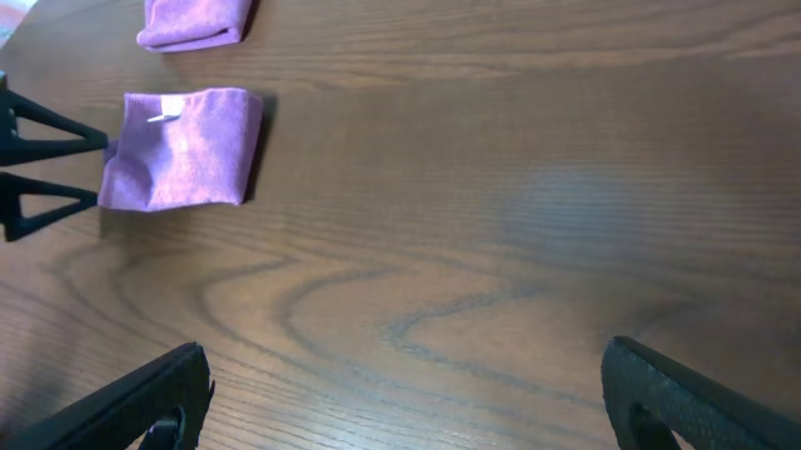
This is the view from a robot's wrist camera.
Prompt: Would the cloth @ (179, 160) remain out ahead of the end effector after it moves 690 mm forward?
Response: no

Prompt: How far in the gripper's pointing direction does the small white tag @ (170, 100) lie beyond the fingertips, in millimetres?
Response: 344 mm

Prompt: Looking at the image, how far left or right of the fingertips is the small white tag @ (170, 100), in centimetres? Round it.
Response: 23 cm to the left

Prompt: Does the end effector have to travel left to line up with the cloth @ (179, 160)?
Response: yes

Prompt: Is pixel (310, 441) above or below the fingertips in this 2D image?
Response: below

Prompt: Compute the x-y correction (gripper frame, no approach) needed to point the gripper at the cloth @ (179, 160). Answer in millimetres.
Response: 206 mm to the left and 32 mm down

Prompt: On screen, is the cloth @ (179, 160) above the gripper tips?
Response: yes

